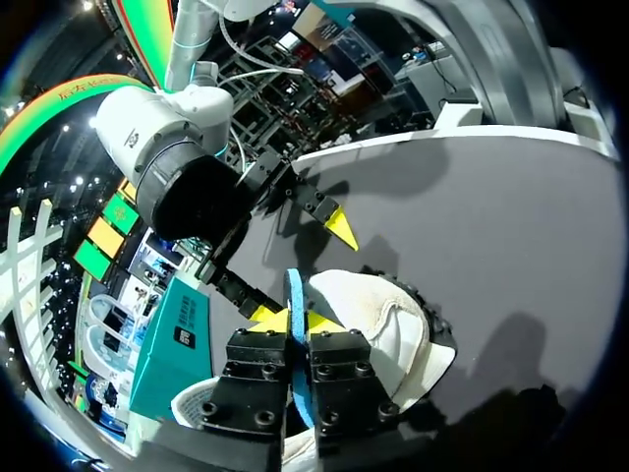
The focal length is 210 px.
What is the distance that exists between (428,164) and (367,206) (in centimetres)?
11.9

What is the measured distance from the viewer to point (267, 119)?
2.079 meters

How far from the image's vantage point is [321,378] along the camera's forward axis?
6.3 cm

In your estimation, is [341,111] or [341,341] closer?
[341,341]

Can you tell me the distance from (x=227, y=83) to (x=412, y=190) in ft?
7.868

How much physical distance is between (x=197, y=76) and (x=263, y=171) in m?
0.526

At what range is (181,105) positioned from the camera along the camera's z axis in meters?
0.208

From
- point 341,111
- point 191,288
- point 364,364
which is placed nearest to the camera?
point 364,364

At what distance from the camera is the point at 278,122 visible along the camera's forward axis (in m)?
2.094

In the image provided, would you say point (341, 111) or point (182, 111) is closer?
point (182, 111)

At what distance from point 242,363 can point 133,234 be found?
21.409 ft

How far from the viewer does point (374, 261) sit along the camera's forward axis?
240 mm

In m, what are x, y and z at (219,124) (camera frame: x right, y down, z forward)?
(-0.127, -0.161, 0.254)

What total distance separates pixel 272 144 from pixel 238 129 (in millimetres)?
455

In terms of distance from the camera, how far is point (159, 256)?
4.287 metres

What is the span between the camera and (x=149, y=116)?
144mm

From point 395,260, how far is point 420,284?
0.047 meters

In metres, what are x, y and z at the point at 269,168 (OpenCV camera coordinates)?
(-0.030, -0.053, 0.161)

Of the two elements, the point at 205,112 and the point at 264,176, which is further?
the point at 205,112

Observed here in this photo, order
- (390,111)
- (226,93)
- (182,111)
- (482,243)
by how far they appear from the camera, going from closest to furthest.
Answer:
(482,243), (182,111), (226,93), (390,111)

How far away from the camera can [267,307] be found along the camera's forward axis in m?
0.174

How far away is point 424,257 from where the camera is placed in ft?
0.627

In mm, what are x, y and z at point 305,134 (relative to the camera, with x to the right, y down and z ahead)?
(-21, -1276, 2433)
